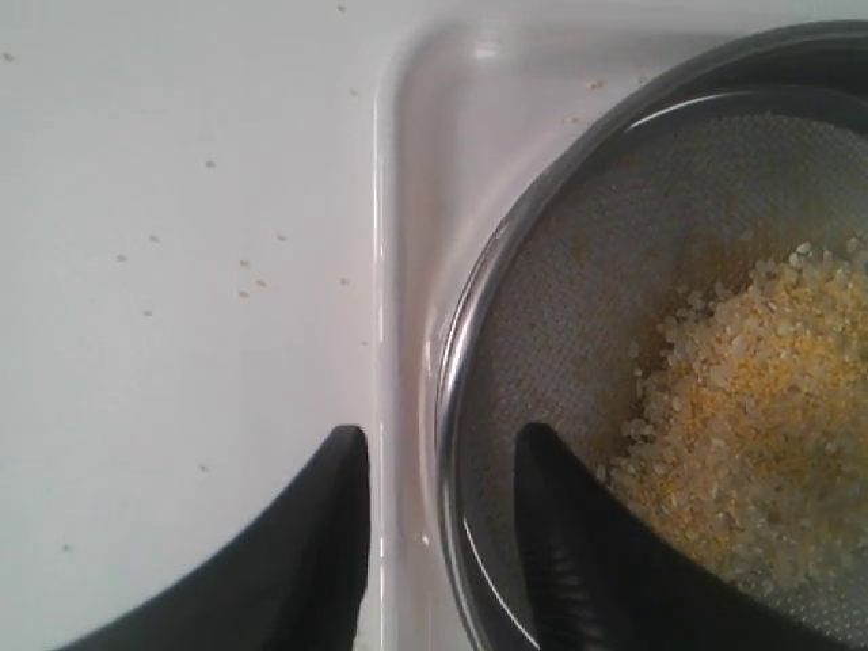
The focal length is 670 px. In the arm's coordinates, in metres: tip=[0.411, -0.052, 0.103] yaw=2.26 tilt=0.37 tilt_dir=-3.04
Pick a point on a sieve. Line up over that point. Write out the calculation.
Sieve: pixel (746, 141)
Spot straight below the gripper: (380, 388)
Error right in the image ≈ 0.111 m
Error up in the image ≈ 0.075 m
Image right, in the arm's axes = (cos(yaw), sin(yaw)) = (cos(2.26), sin(2.26)) = (-0.636, 0.772)
Image up, in the arm's axes = (-sin(yaw), cos(yaw)) = (-0.772, -0.636)
Move = error right × image right + error up × image up = 0.111 × (-0.636, 0.772) + 0.075 × (-0.772, -0.636) = (-0.128, 0.038) m
Goal = tip + move = (0.411, -0.052) + (-0.128, 0.038) = (0.283, -0.014) m
Length of the move = √((-0.128)² + 0.038²) = 0.134 m
Lined up to begin with (within 0.02 m)? 0.134 ≥ 0.02, so no
